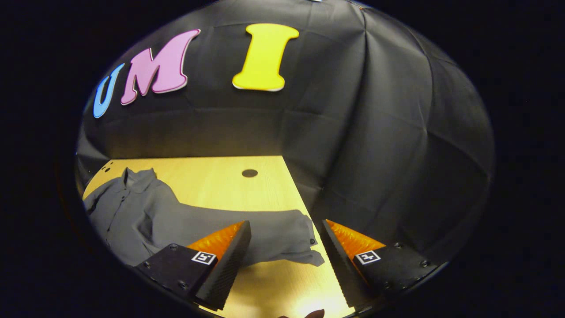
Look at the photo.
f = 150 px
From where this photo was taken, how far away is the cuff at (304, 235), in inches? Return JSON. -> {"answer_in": 9.1}
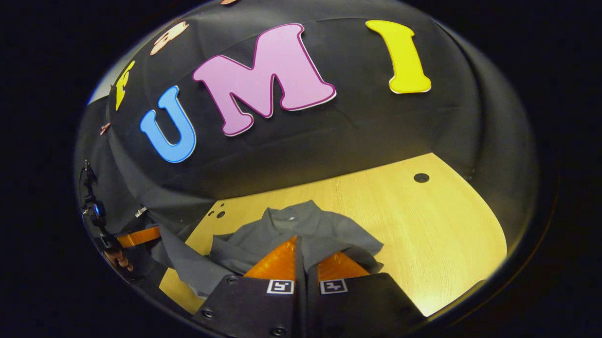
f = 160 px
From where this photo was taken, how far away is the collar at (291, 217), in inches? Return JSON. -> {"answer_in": 18.5}
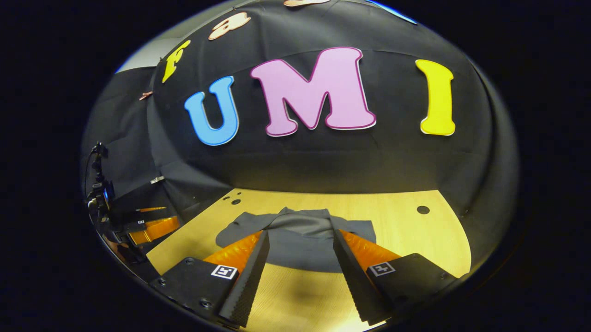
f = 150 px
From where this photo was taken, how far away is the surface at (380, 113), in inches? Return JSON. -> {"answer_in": 14.3}
